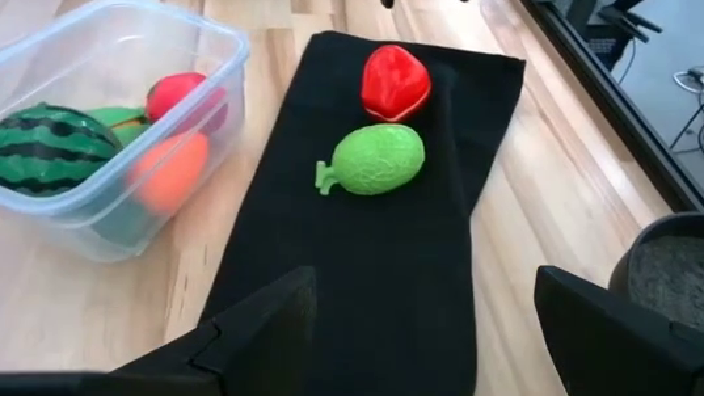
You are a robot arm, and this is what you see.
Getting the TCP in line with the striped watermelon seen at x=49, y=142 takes 19cm to the left and 1cm up.
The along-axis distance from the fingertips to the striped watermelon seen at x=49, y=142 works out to 12cm.
